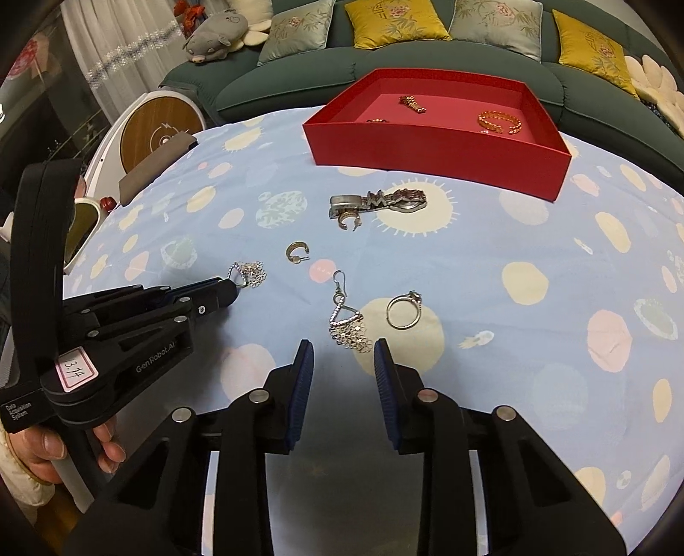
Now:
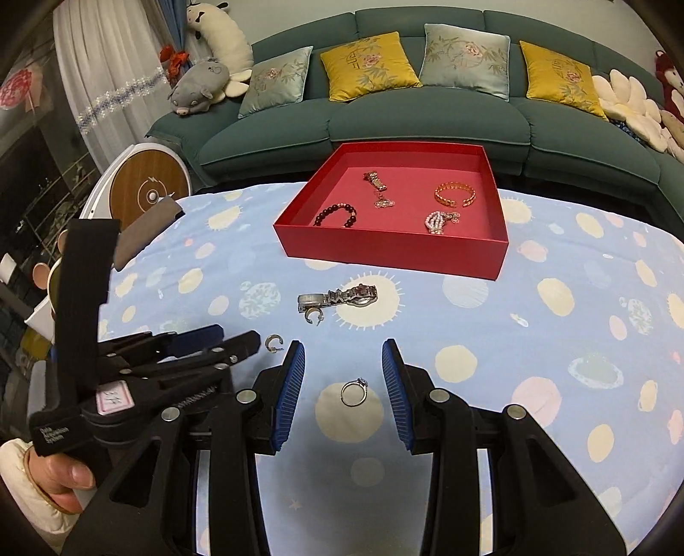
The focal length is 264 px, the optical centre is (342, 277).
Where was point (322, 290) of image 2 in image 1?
[359, 192]
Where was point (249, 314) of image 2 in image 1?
[267, 224]
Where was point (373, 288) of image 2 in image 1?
[421, 192]
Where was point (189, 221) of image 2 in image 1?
[203, 149]
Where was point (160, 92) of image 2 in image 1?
[175, 44]
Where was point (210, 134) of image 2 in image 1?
[228, 81]
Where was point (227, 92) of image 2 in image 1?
[245, 41]
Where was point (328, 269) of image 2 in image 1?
[365, 175]
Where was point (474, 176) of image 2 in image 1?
[517, 111]
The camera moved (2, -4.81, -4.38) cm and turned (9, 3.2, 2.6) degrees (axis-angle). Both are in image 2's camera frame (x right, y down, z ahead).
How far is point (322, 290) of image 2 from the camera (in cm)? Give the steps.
Same point in image 1: (359, 192)
Lens distortion: small
Without the rotation = (359, 192) rotated by (-9, -3.2, -2.6) degrees = (341, 236)
Shift in y = 236 − 290 = -54 px
Pixels from centre = 236 − 277 = -41 px
Depth = (focal length × move down − pixels from centre × move ahead) / shift = (264 × (-4.81) − (-41) × (-4.38)) / (-54) = (-1269.84 − 179.58) / (-54) = -1449.42 / (-54) = 26.8 cm
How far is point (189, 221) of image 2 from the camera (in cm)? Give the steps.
Same point in image 1: (203, 149)
Lens distortion: too large to triangulate
Estimated depth ≈ 44.9 cm
